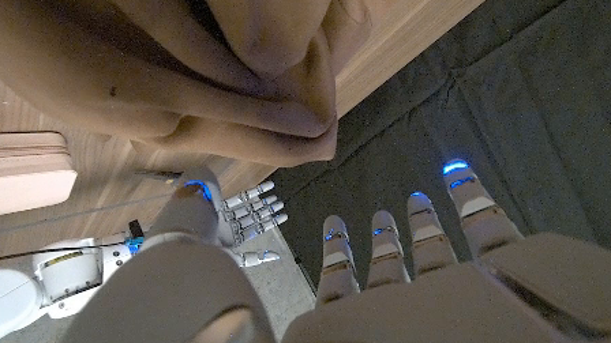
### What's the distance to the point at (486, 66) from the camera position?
68.3 cm

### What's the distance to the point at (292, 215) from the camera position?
113.9 cm

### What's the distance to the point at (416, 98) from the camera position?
77.6 cm

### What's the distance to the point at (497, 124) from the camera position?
69.4 cm

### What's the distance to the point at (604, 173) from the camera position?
60.7 cm

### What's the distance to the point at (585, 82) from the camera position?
60.1 cm

